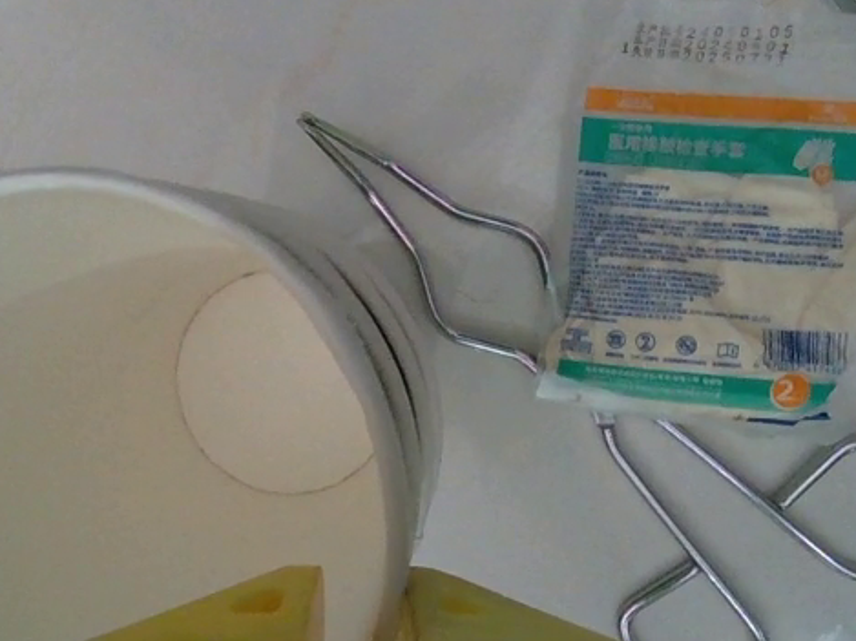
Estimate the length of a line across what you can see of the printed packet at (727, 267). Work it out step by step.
True span ≈ 11.7 cm
Edge pixels: (709, 411), (761, 7)
Span in the image = √((761 − 709)² + (411 − 7)²) = 407 px
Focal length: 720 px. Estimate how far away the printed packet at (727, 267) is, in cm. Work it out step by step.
Depth = focal length × true span ÷ span in the image = 720 × 11.7 ÷ 407 = 20.7 cm
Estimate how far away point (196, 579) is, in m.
0.16
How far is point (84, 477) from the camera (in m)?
0.15
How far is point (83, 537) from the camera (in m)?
0.15
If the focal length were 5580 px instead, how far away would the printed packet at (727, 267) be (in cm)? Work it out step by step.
Depth = focal length × true span ÷ span in the image = 5580 × 11.7 ÷ 407 = 160.4 cm
